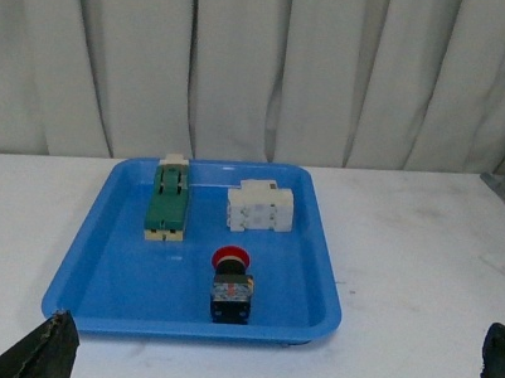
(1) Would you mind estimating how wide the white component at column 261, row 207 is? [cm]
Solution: 7.6 centimeters
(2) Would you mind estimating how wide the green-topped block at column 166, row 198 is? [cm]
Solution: 4.5 centimeters
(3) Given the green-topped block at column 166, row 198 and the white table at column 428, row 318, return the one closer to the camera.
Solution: The white table
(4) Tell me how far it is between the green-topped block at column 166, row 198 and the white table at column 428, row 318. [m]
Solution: 0.318 meters
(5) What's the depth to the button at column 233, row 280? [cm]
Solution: 46.5 centimeters
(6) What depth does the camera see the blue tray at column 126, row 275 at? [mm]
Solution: 531 millimeters
